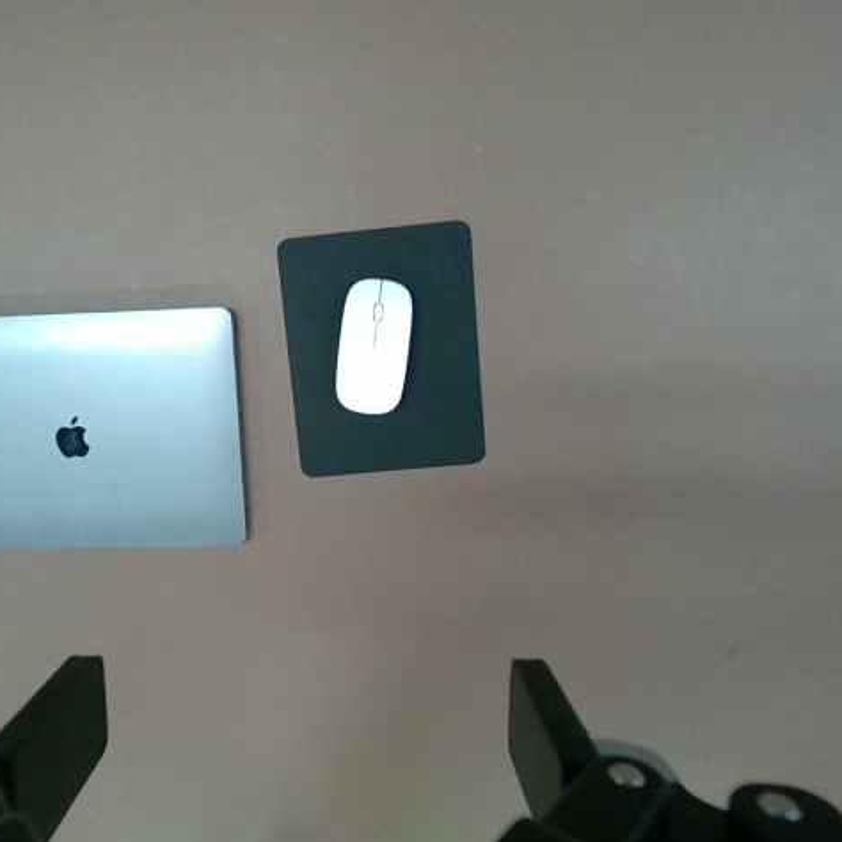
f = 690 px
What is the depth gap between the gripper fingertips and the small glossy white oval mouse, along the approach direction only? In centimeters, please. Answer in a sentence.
To be level with the small glossy white oval mouse, the gripper must still advance 42.8 centimeters.

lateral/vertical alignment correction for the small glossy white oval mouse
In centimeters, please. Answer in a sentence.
You point straight at the small glossy white oval mouse after moving 3.2 centimeters to the right and 13.5 centimeters up.

